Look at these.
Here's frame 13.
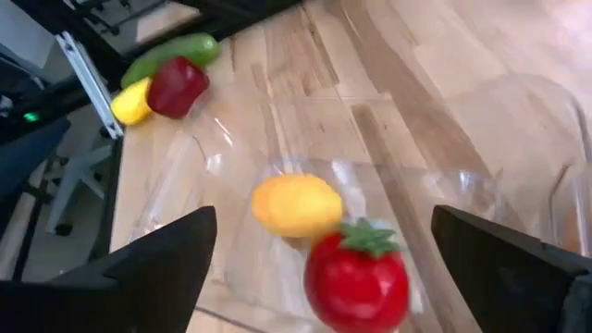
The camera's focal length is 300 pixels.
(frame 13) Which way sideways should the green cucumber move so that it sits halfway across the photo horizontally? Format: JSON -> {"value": "right"}
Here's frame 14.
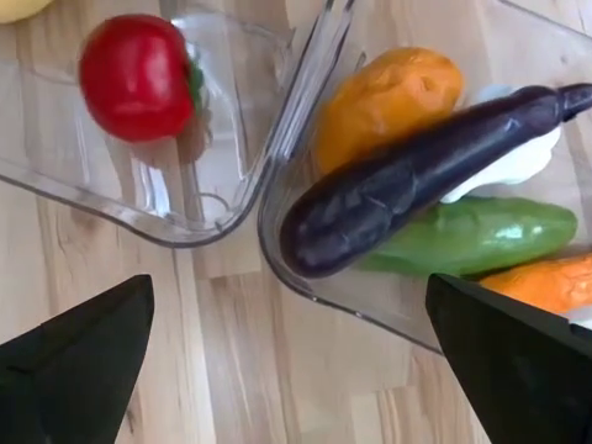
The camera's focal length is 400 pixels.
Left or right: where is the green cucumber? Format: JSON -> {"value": "right"}
